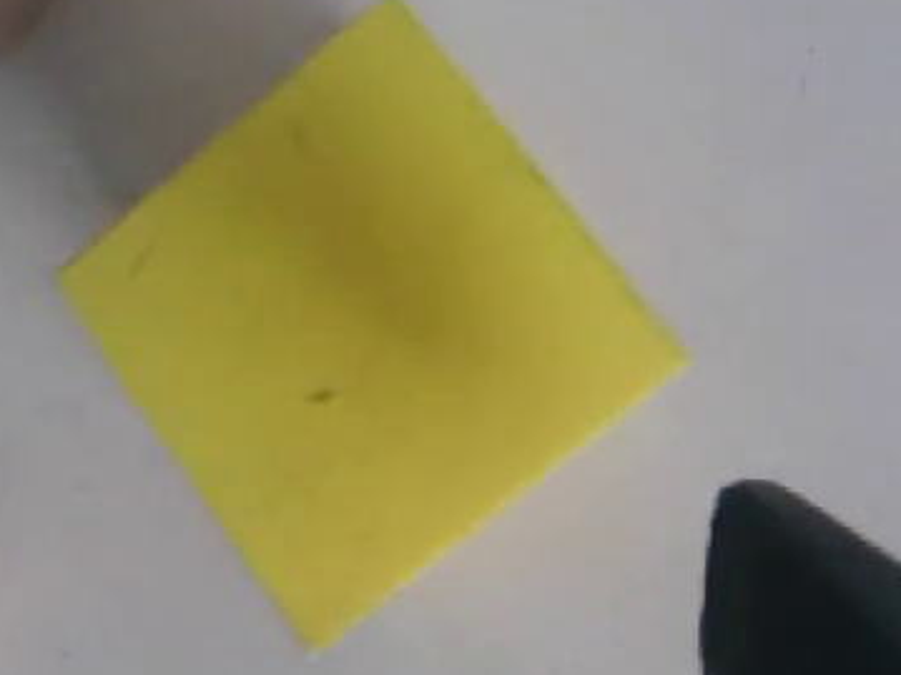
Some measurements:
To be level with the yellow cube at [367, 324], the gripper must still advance 0.04 meters.
